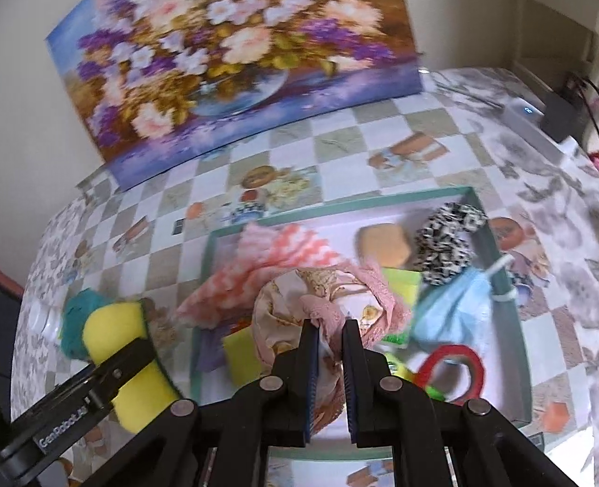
Query: Of the two, the tray @ x=507, y=329 and the surface at x=449, y=174, which is closest to the camera?
Result: the tray @ x=507, y=329
Query: closer one? the surface at x=496, y=42 / the surface at x=554, y=365
Result: the surface at x=554, y=365
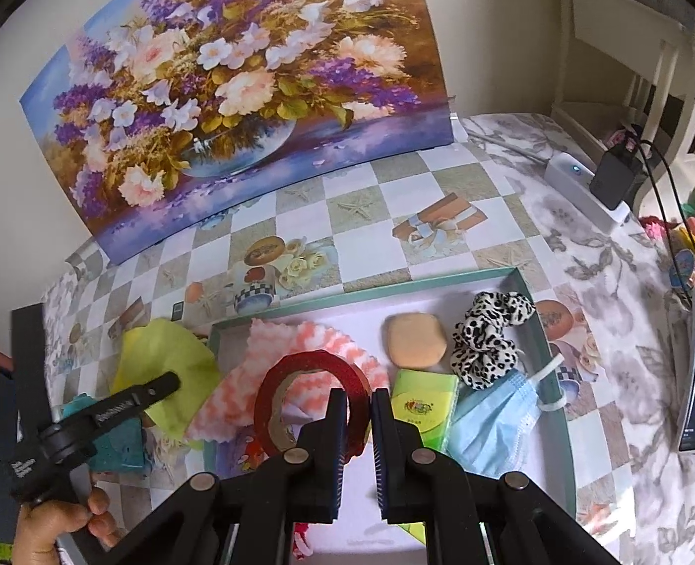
Query: Of the two, the green tissue pack @ x=424, y=404 and the surface at x=537, y=116, which is closest to the camera?
Result: the green tissue pack @ x=424, y=404
Query: closer one? the tray @ x=465, y=523 / the surface at x=591, y=253
Result: the tray @ x=465, y=523
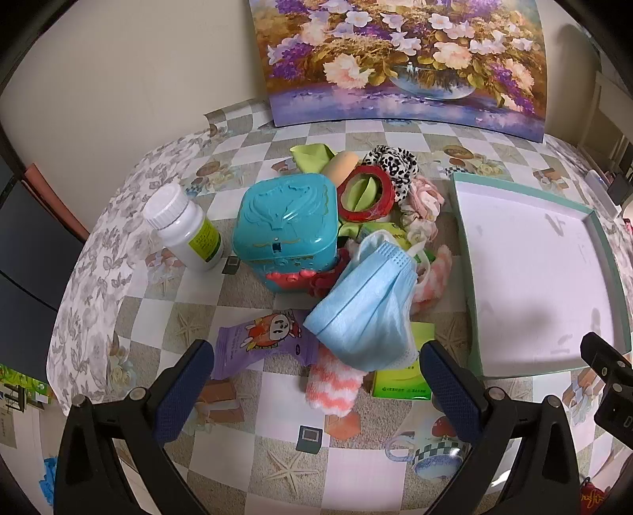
Query: closer one? the surface at x=213, y=170 / the pale blue pleated face mask @ x=363, y=305
Result: the pale blue pleated face mask @ x=363, y=305
